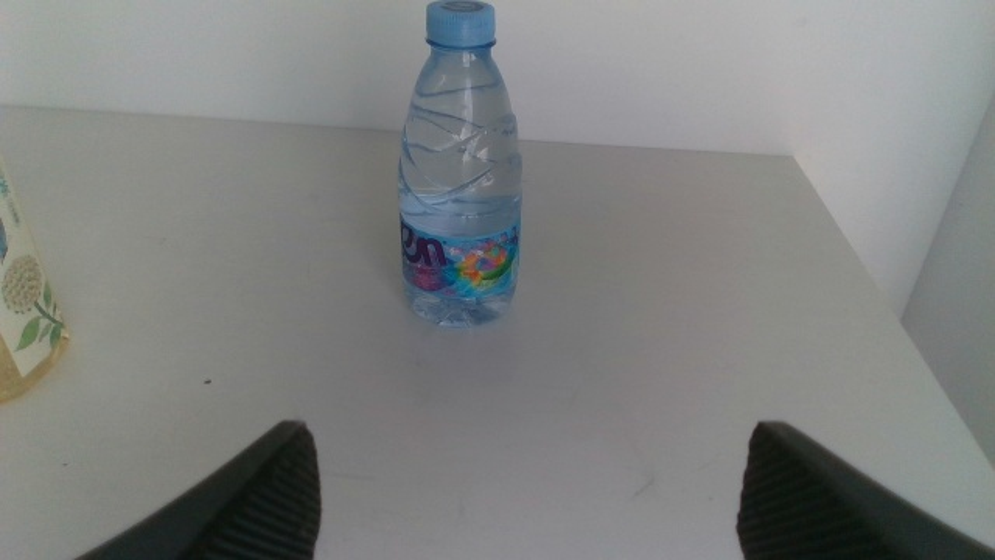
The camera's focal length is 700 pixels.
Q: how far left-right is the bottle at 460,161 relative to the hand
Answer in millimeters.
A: left by 24 mm
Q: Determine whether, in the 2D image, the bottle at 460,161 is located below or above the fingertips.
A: above
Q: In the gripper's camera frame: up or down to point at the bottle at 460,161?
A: up
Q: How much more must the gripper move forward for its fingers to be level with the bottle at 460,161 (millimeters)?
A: 237 mm
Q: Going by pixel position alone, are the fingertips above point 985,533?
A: yes
